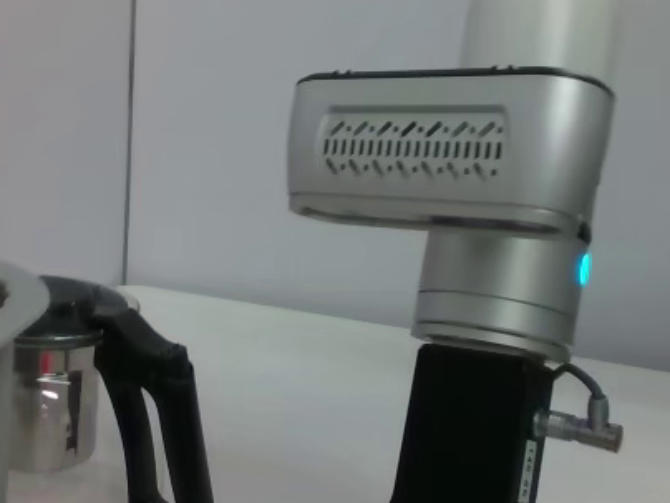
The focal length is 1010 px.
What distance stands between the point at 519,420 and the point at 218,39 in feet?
1.956

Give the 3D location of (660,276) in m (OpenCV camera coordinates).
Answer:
(0.264, 0.020, 0.829)

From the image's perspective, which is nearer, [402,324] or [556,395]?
[556,395]

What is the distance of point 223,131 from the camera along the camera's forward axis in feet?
2.826

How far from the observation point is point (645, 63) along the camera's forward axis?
787mm

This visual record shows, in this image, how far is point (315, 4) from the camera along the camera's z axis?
2.693ft

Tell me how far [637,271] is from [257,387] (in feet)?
1.097

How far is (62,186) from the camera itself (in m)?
0.794

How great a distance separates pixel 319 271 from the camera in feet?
2.886

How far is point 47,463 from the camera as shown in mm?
480

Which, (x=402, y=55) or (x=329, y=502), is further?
(x=402, y=55)

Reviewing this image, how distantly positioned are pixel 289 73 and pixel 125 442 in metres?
0.440

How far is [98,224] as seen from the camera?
2.837ft

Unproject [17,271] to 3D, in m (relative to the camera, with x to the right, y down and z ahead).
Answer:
(-0.084, 0.005, 0.266)

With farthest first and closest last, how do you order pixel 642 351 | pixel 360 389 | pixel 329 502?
1. pixel 642 351
2. pixel 360 389
3. pixel 329 502

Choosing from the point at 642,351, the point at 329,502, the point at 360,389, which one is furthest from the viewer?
the point at 642,351

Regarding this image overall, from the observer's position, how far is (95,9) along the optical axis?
2.654 ft

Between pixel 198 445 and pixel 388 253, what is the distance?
427 mm

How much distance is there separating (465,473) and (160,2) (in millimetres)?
619

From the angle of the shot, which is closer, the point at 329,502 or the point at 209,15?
the point at 329,502

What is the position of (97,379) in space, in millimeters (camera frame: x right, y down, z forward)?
(-113, 61, 478)

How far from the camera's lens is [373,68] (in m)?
0.826

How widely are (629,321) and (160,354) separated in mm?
508
